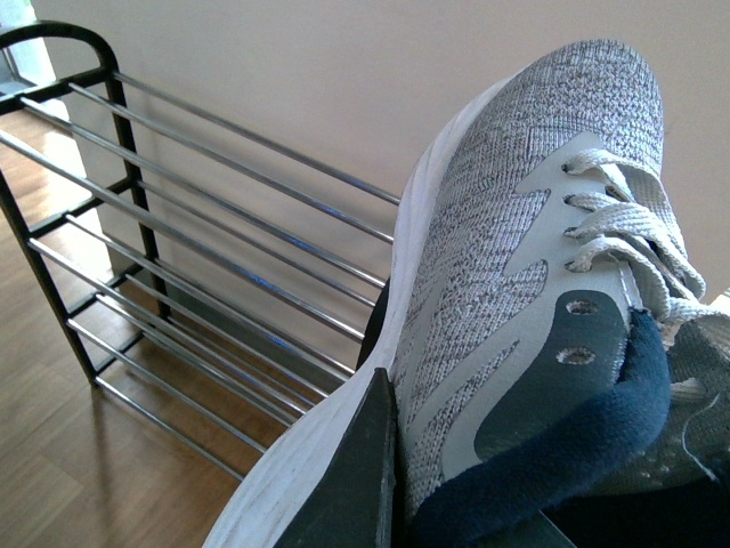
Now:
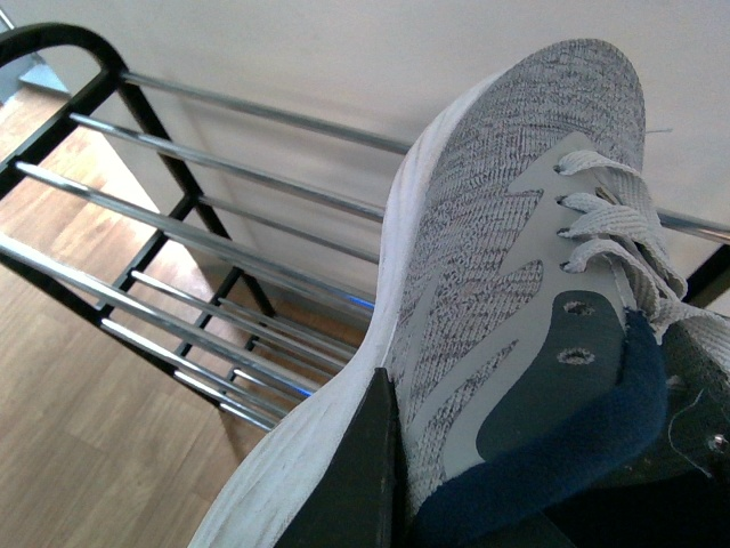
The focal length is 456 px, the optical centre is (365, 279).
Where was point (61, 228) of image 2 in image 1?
out of view
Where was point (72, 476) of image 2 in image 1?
out of view
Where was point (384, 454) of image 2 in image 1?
on the gripper
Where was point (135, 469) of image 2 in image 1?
out of view
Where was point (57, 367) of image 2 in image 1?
out of view
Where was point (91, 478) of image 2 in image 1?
out of view
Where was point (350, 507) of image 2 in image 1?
on the gripper
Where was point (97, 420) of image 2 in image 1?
out of view
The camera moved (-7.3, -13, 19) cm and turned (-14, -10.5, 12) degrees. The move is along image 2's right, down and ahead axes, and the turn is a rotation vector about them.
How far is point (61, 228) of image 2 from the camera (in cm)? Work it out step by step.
Same point in image 1: out of view, so can't triangulate
Depth by eye ~ 103.1 cm
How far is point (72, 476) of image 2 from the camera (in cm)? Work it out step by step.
Same point in image 1: out of view, so can't triangulate
Depth by eye ~ 79.0 cm
